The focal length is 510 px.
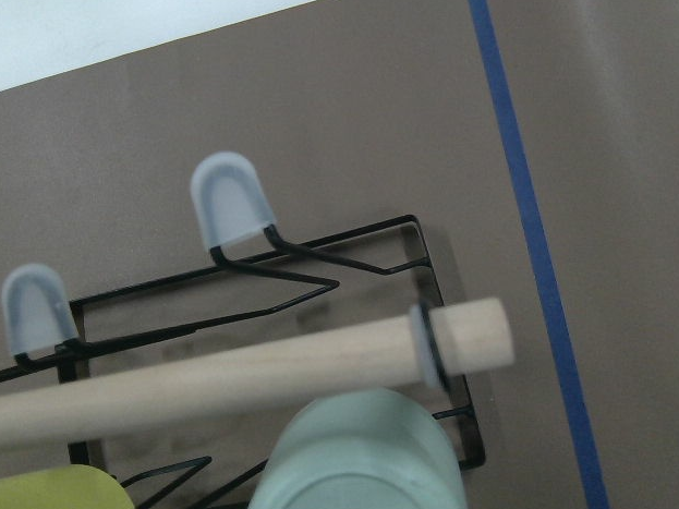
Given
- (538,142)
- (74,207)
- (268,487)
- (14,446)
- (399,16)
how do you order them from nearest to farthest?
(14,446) → (268,487) → (538,142) → (399,16) → (74,207)

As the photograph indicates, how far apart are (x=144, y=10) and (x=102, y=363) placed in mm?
334

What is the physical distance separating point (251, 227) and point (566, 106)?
225 mm

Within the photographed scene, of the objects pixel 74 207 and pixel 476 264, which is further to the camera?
pixel 74 207

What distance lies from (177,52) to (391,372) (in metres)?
0.311

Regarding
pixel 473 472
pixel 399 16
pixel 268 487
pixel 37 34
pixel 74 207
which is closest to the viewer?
pixel 268 487

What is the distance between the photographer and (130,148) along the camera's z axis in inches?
13.22

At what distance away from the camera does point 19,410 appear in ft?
0.399

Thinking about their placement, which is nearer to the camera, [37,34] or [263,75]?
[263,75]

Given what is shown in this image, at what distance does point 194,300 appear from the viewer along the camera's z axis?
310 millimetres

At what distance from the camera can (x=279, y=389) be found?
107 mm

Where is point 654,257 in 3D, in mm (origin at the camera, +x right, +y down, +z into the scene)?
(163, 2, 260)

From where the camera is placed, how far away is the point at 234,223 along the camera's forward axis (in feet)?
0.434

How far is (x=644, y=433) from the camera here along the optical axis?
24.9cm

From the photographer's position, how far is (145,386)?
0.114 metres

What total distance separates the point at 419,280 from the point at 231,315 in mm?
113

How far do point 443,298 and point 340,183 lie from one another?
0.090 m

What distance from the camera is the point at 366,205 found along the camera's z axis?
29.6cm

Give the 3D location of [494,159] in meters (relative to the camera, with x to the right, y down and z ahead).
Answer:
(0.087, -0.054, 0.286)

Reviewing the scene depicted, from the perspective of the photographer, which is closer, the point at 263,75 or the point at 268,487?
the point at 268,487

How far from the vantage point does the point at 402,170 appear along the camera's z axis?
29.5 cm

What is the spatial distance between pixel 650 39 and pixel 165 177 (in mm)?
296

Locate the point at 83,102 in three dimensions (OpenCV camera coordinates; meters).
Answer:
(-0.176, -0.104, 0.350)
